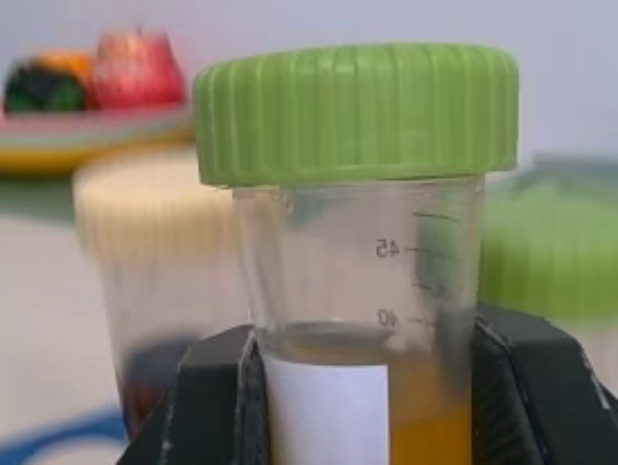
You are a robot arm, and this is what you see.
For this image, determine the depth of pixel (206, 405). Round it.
8 centimetres
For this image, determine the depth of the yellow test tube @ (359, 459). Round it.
9 centimetres
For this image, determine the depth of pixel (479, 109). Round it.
8 centimetres
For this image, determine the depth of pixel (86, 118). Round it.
66 centimetres
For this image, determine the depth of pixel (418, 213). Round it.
8 centimetres
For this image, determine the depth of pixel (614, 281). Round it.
12 centimetres
